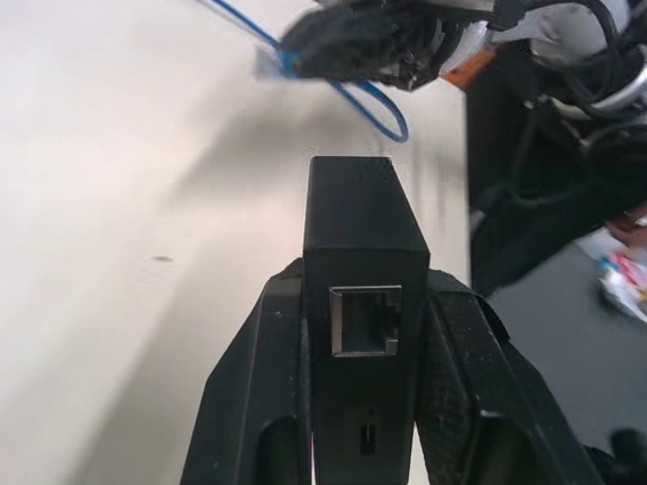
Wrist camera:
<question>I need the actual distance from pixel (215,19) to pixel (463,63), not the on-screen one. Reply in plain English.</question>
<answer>The Euclidean distance from pixel (215,19) to pixel (463,63) measures 23.0 centimeters.</answer>
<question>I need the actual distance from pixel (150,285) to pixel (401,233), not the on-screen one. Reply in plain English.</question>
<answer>The Euclidean distance from pixel (150,285) to pixel (401,233) measures 13.8 centimeters.</answer>
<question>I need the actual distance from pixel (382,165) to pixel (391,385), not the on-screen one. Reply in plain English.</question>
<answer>The Euclidean distance from pixel (382,165) to pixel (391,385) measures 5.0 centimeters.</answer>
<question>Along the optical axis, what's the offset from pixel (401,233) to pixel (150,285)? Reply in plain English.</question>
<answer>Along the optical axis, pixel (150,285) lies beyond pixel (401,233) by 10.8 centimeters.</answer>
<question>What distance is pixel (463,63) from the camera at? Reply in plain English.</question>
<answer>Pixel (463,63) sits 25.3 centimeters from the camera.</answer>
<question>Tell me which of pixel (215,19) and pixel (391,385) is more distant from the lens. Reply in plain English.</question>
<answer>Between pixel (215,19) and pixel (391,385), the more distant from the lens is pixel (215,19).</answer>
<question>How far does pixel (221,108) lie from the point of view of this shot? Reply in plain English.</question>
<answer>Pixel (221,108) sits 29.5 centimeters from the camera.</answer>
